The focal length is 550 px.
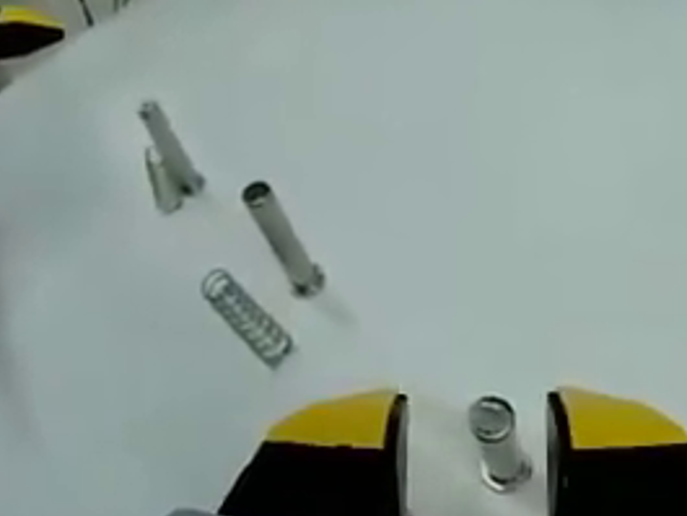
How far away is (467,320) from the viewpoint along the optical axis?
0.209 metres

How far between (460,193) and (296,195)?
8.4 centimetres

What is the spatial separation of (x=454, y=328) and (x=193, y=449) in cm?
11.6

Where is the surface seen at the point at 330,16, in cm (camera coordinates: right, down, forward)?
(-1.5, -18.6, 40.1)

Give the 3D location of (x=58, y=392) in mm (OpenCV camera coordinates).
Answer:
(-144, 72, 244)

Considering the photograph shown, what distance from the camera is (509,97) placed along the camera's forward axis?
0.284 m

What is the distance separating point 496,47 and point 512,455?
0.851 feet

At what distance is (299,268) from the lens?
0.753ft

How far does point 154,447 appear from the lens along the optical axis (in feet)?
0.698

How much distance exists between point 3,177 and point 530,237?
40.5cm

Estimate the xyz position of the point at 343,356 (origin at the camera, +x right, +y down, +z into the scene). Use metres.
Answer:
(-0.001, 0.039, 0.216)

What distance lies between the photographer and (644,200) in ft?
0.704

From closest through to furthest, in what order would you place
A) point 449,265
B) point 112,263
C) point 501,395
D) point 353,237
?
point 501,395 < point 449,265 < point 353,237 < point 112,263

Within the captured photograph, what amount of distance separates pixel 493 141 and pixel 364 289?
10.4 cm

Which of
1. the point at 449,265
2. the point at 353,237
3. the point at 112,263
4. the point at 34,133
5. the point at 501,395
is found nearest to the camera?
the point at 501,395

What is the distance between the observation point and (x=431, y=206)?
250 millimetres

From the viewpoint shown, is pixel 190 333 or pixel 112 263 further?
pixel 112 263

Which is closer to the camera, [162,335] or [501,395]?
[501,395]

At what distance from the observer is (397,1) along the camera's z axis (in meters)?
0.390

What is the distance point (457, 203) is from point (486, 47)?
0.439 ft

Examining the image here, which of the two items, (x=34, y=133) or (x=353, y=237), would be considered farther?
(x=34, y=133)

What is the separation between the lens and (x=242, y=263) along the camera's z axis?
0.262m

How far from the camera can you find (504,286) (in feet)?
0.700
